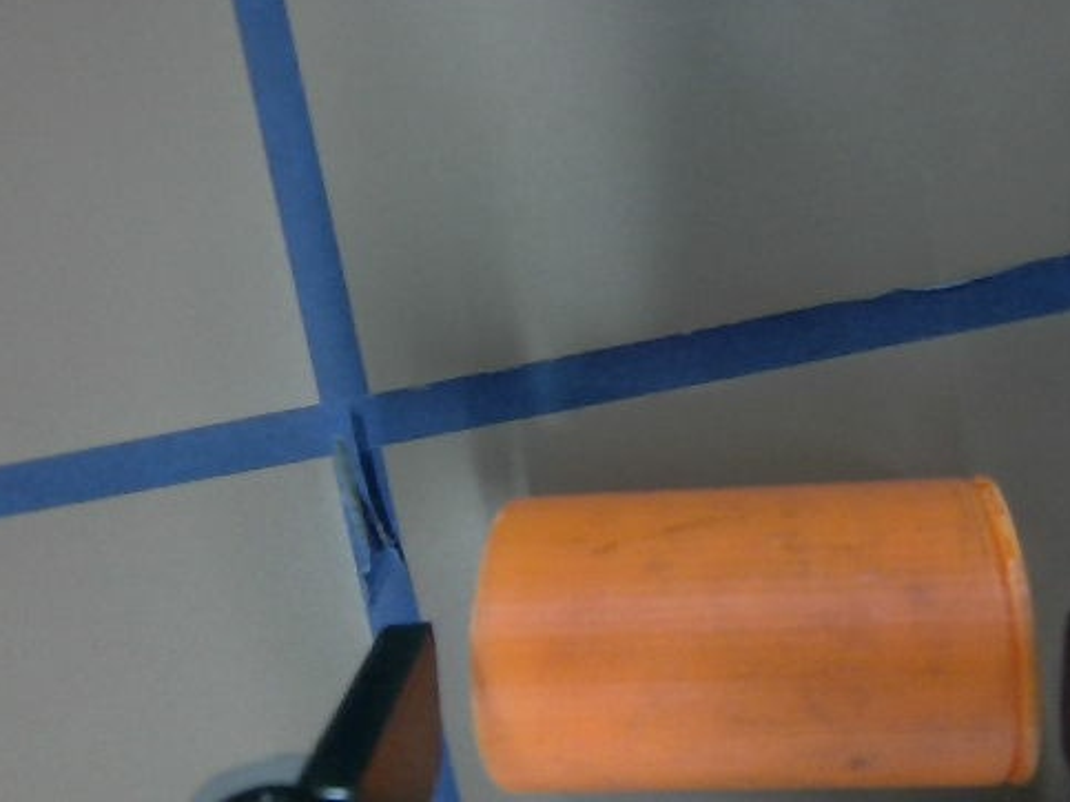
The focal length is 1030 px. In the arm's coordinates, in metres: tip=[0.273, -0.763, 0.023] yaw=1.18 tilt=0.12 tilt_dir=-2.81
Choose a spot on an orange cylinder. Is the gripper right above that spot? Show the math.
Orange cylinder: pixel (834, 581)
Spot straight below the gripper: (741, 642)
Gap right in the picture ~ 0.014 m
Gap up in the picture ~ 0.012 m
Picture right, in the arm's axes = (cos(yaw), sin(yaw)) = (cos(1.18), sin(1.18)) = (0.381, 0.925)
Picture up, in the arm's axes = (-sin(yaw), cos(yaw)) = (-0.925, 0.381)
Move = gap right * picture right + gap up * picture up = 0.014 * (0.381, 0.925) + 0.012 * (-0.925, 0.381) = (-0.006, 0.018) m
Goal = tip + move = (0.273, -0.763) + (-0.006, 0.018) = (0.267, -0.745) m
Distance to move = sqrt((-0.006)**2 + 0.018**2) = 0.019 m
Lined up (within 0.02 m)? 0.019 < 0.02, so yes
